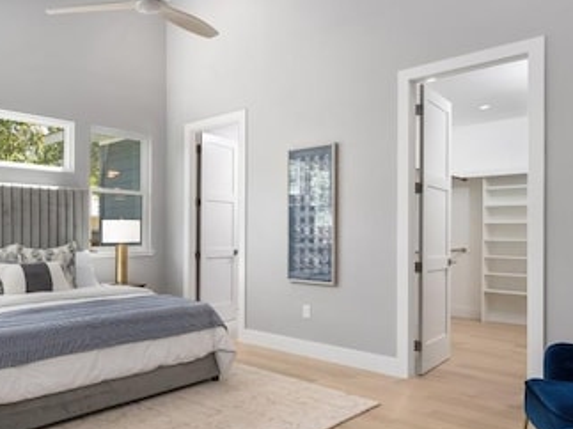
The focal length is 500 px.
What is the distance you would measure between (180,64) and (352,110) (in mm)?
2487

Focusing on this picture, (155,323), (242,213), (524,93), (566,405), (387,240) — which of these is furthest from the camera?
(524,93)

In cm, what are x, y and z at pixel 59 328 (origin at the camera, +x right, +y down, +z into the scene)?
(-134, 67, 269)

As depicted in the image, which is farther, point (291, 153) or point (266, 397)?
point (291, 153)

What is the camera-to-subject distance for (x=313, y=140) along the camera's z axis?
189 inches

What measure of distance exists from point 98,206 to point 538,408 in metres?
4.48

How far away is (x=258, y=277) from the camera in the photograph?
516 cm

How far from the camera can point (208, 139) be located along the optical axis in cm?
604

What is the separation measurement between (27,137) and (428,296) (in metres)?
4.14

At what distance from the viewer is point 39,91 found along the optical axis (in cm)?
482

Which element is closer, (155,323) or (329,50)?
(155,323)

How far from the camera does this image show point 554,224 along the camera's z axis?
3.66m

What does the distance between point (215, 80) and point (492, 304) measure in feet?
16.0

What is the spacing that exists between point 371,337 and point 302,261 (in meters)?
0.92

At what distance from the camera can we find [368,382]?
4.05 m

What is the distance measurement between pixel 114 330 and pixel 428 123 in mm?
3093

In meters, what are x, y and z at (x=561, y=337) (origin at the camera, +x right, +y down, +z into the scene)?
(1.71, 0.80, 3.59)

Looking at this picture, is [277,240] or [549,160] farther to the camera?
[277,240]

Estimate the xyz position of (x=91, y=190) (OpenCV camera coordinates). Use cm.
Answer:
(-221, -27, 529)

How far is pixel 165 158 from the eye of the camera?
19.9 ft

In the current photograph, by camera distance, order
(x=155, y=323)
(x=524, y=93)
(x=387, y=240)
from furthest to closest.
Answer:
(x=524, y=93) > (x=387, y=240) > (x=155, y=323)

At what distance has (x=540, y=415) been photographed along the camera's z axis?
8.33 ft

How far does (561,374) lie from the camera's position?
283 cm
